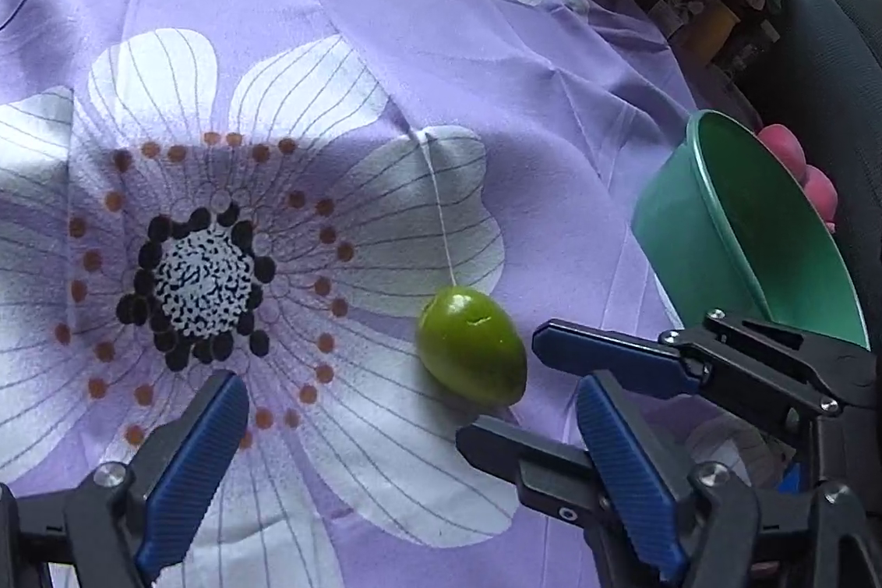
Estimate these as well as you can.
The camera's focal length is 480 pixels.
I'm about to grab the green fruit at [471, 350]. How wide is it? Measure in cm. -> The green fruit at [471, 350]: about 3.1 centimeters.
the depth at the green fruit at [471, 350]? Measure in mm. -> About 149 millimeters.
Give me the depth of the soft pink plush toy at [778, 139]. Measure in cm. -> Depth: 48.4 centimeters.
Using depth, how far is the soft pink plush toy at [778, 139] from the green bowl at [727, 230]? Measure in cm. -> It comes to 48.7 centimeters.
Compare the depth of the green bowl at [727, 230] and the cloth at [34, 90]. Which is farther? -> The green bowl is the farther one.
